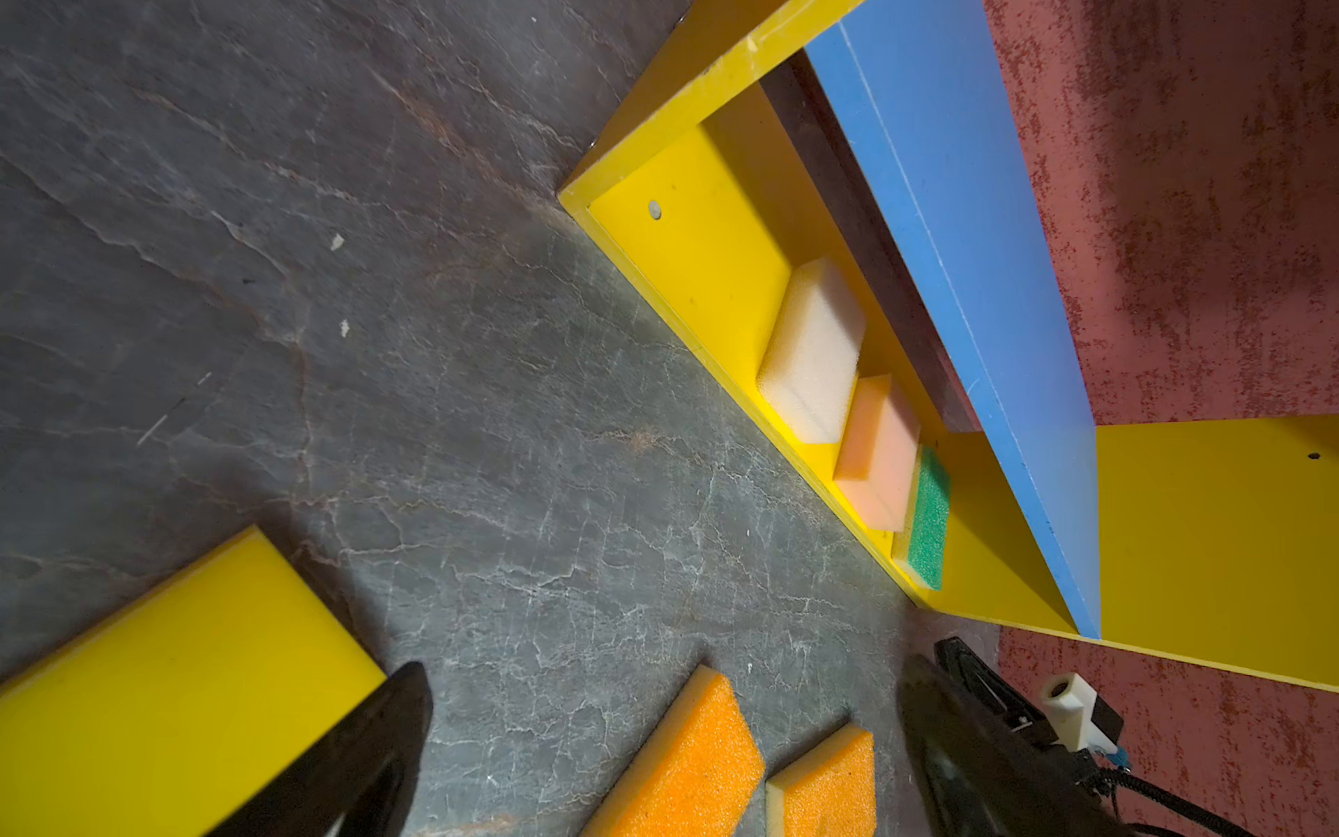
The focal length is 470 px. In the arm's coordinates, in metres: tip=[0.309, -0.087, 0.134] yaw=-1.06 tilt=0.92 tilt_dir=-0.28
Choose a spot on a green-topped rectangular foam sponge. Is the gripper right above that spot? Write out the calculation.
Green-topped rectangular foam sponge: pixel (918, 547)
Going straight down, the gripper lands at: (439, 587)
Offset right in the image ≈ 0.405 m
Offset up in the image ≈ -0.020 m (as if seen from straight overhead; perspective puts the point's pixel above the landing spot)
Image right, in the arm's axes = (cos(yaw), sin(yaw)) = (cos(-1.06), sin(-1.06)) = (0.489, -0.872)
Image up, in the arm's axes = (-sin(yaw), cos(yaw)) = (0.872, 0.489)
Move = offset right · image right + offset up · image up = 0.405 · (0.489, -0.872) + (-0.020) · (0.872, 0.489) = (0.181, -0.363) m
Target = tip + move = (0.309, -0.087) + (0.181, -0.363) = (0.490, -0.450) m
Distance to move = √(0.181² + (-0.363)²) = 0.406 m
Lined up (within 0.02 m)? 0.406 ≥ 0.02, so no
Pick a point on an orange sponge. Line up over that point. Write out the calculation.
Orange sponge: pixel (685, 786)
Going straight down, the gripper lands at: (439, 587)
Offset right in the image ≈ 0.115 m
Offset up in the image ≈ -0.103 m
Image right, in the arm's axes = (cos(yaw), sin(yaw)) = (cos(-1.06), sin(-1.06)) = (0.489, -0.872)
Image up, in the arm's axes = (-sin(yaw), cos(yaw)) = (0.872, 0.489)
Move = offset right · image right + offset up · image up = 0.115 · (0.489, -0.872) + (-0.103) · (0.872, 0.489) = (-0.034, -0.151) m
Target = tip + move = (0.309, -0.087) + (-0.034, -0.151) = (0.275, -0.238) m
Distance to move = √((-0.034)² + (-0.151)²) = 0.155 m
Lined up already (within 0.02 m)? 0.155 ≥ 0.02, so no
